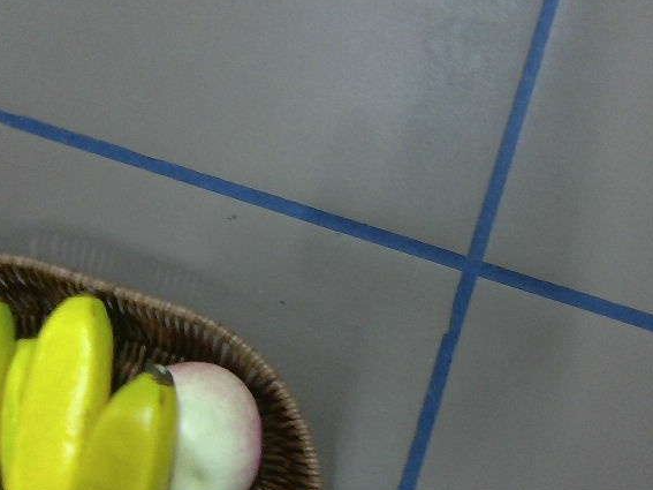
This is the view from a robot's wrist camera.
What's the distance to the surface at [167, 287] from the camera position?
36.0 cm

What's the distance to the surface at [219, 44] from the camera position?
38.0 cm

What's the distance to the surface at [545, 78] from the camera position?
35.2 cm

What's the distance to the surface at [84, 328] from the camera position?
27.7 cm

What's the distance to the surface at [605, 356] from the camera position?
32.6 cm

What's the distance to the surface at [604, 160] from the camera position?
34.1 cm

